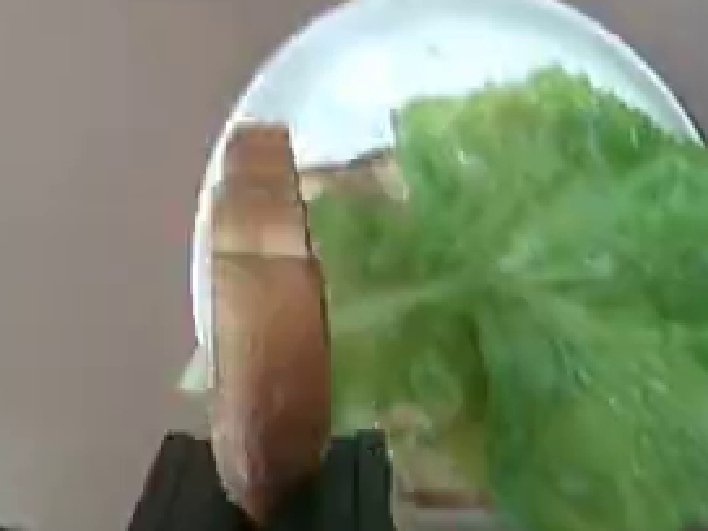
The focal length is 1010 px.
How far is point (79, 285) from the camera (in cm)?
42.2
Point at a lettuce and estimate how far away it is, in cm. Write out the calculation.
Location: (571, 308)
Edge pixels: (460, 471), (649, 123)
Size in pixels = √((649 - 460)² + (471 - 123)²) = 396 px
Physical size ≈ 10.6 cm
Depth = focal length · physical size / size in pixels = 1010 · 10.6 / 396 = 27.0 cm
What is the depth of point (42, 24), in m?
0.44
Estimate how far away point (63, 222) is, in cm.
42.8
